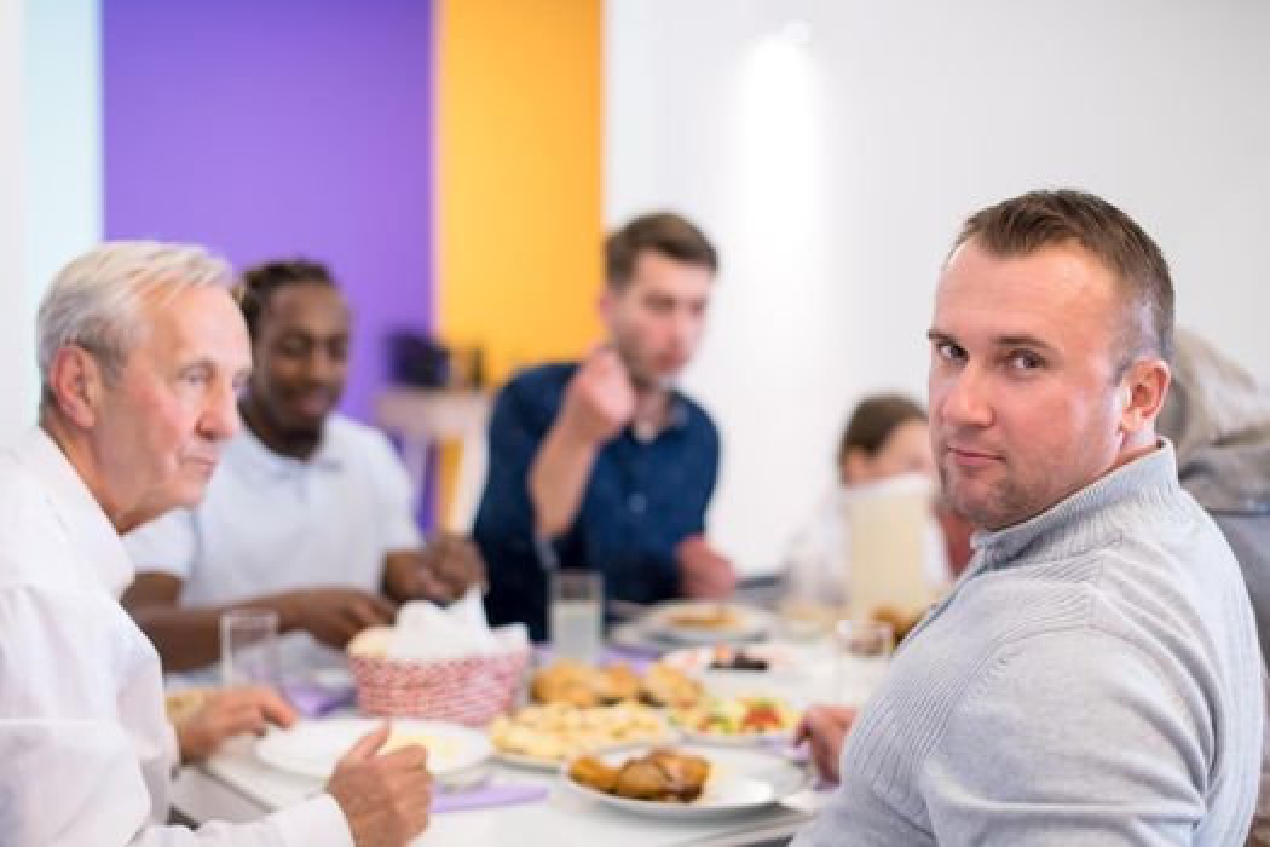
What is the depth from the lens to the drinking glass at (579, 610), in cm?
247.9
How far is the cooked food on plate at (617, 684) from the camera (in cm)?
218.6
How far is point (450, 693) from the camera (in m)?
2.072
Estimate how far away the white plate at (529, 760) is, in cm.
191.1
